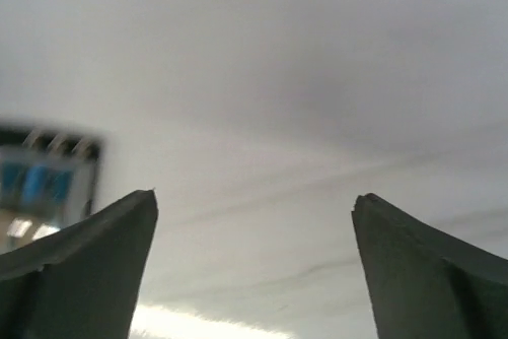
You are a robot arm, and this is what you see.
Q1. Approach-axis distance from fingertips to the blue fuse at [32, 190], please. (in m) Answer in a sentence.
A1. Ignoring sideways offset, the blue fuse at [32, 190] is ahead of the fingertips along the approach axis by 0.054 m.

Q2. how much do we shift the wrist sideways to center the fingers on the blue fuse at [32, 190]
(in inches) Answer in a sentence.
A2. In the left-right direction, the blue fuse at [32, 190] is displaced from the claw by 5.2 in to the left.

